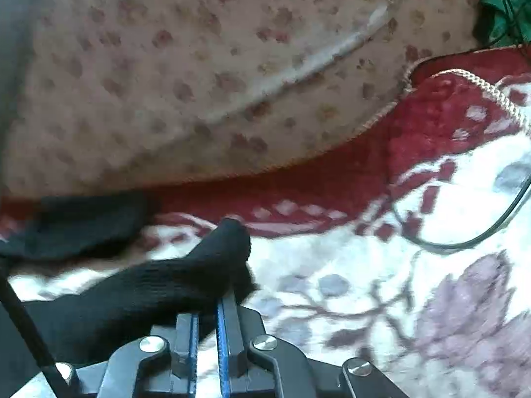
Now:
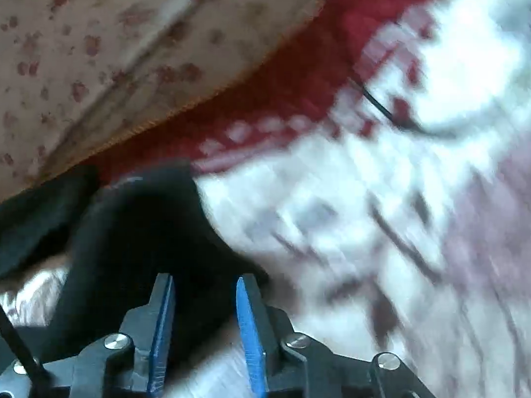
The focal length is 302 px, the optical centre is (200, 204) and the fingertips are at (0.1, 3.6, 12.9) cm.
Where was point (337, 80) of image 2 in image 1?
[374, 190]
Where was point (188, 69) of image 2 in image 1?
[257, 142]
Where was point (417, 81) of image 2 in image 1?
[430, 206]
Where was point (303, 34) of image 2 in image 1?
[357, 142]
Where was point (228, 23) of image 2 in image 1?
[302, 115]
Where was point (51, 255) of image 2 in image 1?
[97, 258]
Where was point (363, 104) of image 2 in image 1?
[387, 213]
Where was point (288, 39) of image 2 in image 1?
[344, 142]
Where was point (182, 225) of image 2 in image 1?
[230, 266]
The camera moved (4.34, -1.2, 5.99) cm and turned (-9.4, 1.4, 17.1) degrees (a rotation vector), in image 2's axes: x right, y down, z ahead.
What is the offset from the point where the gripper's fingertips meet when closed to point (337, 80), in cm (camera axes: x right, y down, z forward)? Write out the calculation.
Same point in image 1: (374, 190)
Lens distortion: too large to triangulate
Depth ≈ 21.1 cm
Right of the camera ≈ 11.1 cm
Down from the camera ≈ -10.0 cm
From the fingertips = (right, down, depth) − fingertips = (11.1, -10.0, 21.1) − (0.1, 3.6, 12.9) = (11.0, -13.6, 8.2) cm
Between the fingers? no
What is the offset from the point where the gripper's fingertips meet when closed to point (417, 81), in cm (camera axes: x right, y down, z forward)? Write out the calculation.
Same point in image 1: (430, 206)
Lens distortion: too large to triangulate
Depth ≈ 13.5 cm
Right of the camera ≈ 13.1 cm
Down from the camera ≈ -7.4 cm
From the fingertips = (right, down, depth) − fingertips = (13.1, -7.4, 13.5) − (0.1, 3.6, 12.9) = (13.0, -11.0, 0.6) cm
Between the fingers? no
